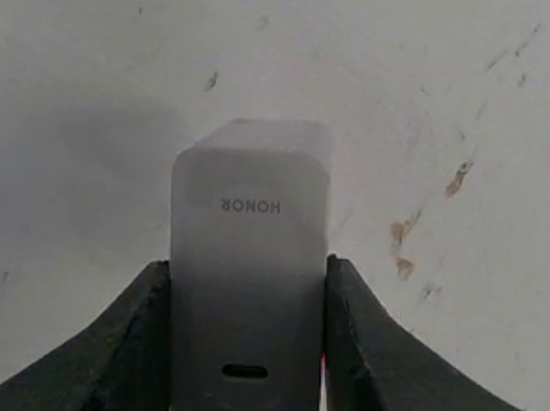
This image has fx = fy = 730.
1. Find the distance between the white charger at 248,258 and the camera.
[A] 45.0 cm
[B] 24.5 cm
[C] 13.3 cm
C
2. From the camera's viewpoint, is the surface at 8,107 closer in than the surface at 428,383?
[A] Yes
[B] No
B
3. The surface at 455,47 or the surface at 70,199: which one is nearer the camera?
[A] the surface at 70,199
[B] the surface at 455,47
A
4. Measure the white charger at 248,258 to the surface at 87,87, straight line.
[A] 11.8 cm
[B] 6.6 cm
A
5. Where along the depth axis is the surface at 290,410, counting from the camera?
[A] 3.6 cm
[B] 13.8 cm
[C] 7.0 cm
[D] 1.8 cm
B
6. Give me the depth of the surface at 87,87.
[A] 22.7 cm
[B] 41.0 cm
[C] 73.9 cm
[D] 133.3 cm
A
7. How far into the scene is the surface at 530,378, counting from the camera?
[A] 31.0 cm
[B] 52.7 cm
A
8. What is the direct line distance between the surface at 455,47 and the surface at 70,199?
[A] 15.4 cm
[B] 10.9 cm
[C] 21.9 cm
A
